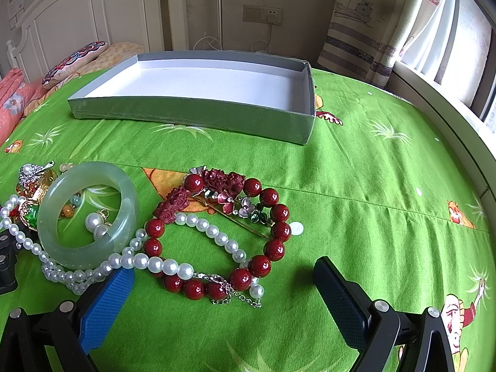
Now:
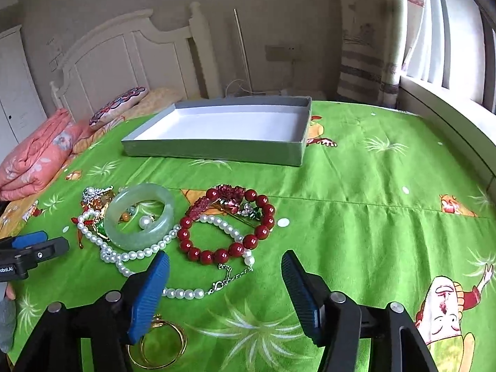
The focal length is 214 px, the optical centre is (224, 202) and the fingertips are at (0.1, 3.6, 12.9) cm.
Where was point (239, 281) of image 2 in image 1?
[246, 322]
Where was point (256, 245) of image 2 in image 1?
[269, 270]
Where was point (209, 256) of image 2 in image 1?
[198, 288]
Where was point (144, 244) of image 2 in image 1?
[95, 261]
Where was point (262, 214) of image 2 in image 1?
[270, 216]
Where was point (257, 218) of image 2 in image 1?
[262, 222]
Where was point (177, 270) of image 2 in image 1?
[149, 302]
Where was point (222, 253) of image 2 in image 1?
[218, 286]
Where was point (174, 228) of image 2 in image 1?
[138, 236]
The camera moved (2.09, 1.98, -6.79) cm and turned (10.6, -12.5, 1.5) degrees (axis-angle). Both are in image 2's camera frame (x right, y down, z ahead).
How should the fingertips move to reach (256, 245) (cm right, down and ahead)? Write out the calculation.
Same point in image 1: (269, 270)
Lens distortion: small
Corrected for the turn = (269, 270) rotated by (-10.6, 12.5, -1.5) degrees = (330, 323)
Shift in y = 323 - 245 = 78 px
Pixels from centre = 323 - 202 = 121 px
Depth = (focal length * move down - pixels from centre * move ahead) / shift = (214 * 1.98 - 121 * (-6.79)) / 78 = (423.72 - (-821.59)) / 78 = 1245.31 / 78 = 16.0 cm
Right of the camera = (x - centre x) * depth / focal length = (256 - 224) * 16.0 / 214 = 2.4 cm
Down from the camera = (y - centre y) * depth / focal length = (245 - 202) * 16.0 / 214 = 3.2 cm
Offset = (right, down, depth) - fingertips = (2.4, 3.2, 16.0) - (0.1, 3.6, 12.9) = (2.3, -0.4, 3.1) cm
Would closing now pinch that exact spot? no
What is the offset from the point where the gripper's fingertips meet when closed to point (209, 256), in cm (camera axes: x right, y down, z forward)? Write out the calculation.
Same point in image 1: (198, 288)
Lens distortion: small
Corrected for the turn = (198, 288) rotated by (-10.6, 12.5, -1.5) degrees = (248, 338)
Shift in y = 338 - 256 = 82 px
Pixels from centre = 338 - 202 = 136 px
Depth = (focal length * move down - pixels from centre * move ahead) / shift = (214 * 1.98 - 136 * (-6.79)) / 82 = (423.72 - (-923.44)) / 82 = 1347.16 / 82 = 16.4 cm
Right of the camera = (x - centre x) * depth / focal length = (209 - 224) * 16.4 / 214 = -1.1 cm
Down from the camera = (y - centre y) * depth / focal length = (256 - 202) * 16.4 / 214 = 4.1 cm
Offset = (right, down, depth) - fingertips = (-1.1, 4.1, 16.4) - (0.1, 3.6, 12.9) = (-1.2, 0.5, 3.5) cm
Would closing now pinch that exact spot? no
